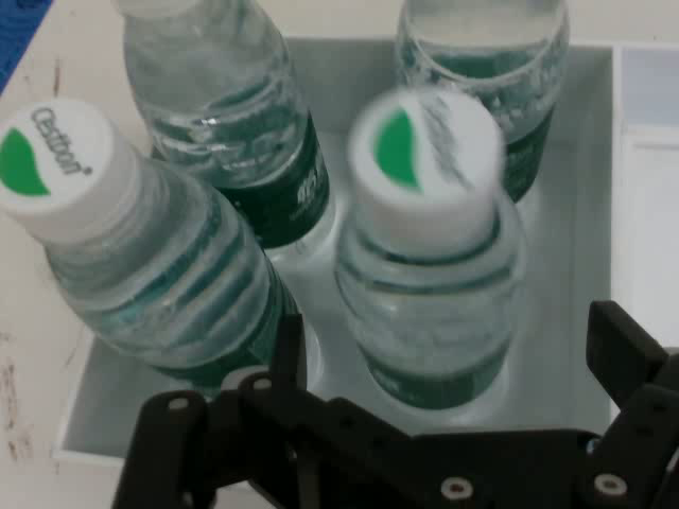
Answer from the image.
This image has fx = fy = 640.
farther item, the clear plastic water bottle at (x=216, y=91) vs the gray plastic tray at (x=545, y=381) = the gray plastic tray
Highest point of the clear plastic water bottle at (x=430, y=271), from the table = 0.19 m
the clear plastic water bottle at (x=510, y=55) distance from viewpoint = 0.20 m
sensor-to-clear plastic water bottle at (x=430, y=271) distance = 0.16 m
